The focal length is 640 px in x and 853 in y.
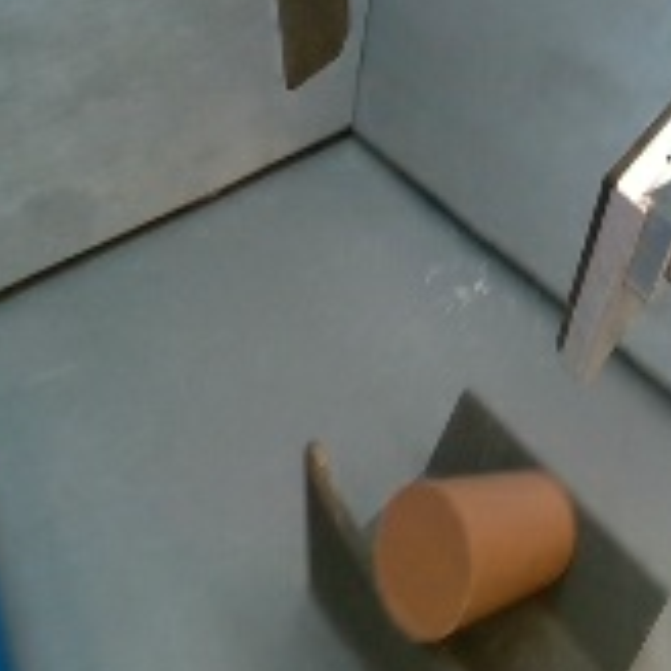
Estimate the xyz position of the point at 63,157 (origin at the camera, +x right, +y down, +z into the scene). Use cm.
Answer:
(-18.2, -9.0, 44.4)

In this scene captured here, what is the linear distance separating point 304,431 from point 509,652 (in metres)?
0.142

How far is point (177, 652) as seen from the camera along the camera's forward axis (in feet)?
0.954

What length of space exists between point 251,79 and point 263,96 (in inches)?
0.52

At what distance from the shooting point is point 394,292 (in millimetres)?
436

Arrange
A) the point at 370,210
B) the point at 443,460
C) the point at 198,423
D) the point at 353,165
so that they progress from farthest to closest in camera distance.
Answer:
1. the point at 353,165
2. the point at 370,210
3. the point at 198,423
4. the point at 443,460

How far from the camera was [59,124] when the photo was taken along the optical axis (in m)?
0.444

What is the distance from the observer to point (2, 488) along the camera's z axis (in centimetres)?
34.3

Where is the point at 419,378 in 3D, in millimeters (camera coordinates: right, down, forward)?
(51, 19, 389)

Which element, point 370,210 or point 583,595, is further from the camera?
point 370,210

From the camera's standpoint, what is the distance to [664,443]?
0.357m

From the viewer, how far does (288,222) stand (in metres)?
0.482

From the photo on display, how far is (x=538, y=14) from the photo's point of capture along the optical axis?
0.466 meters

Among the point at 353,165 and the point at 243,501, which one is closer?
the point at 243,501

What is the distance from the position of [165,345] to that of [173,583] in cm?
12.9

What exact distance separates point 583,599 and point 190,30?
401 mm

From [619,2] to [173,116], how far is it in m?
0.328

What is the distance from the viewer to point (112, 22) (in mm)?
463

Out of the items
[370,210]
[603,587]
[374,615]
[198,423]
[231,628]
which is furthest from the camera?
[370,210]

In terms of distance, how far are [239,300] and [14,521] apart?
16.2cm

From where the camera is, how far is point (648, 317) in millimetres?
383

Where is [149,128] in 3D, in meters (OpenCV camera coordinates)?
(-0.134, -0.112, 0.472)

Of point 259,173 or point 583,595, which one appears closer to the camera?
point 583,595
